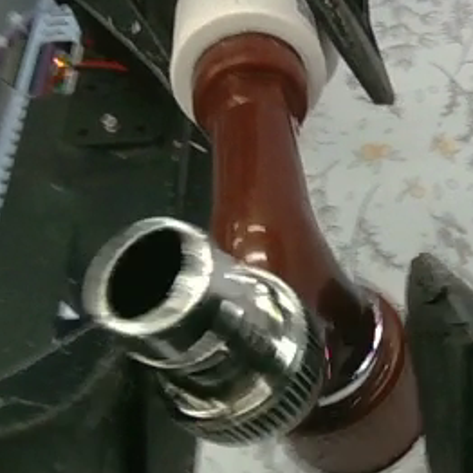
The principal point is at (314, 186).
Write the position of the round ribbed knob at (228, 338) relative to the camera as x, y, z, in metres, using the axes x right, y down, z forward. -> [-0.011, 0.020, 0.092]
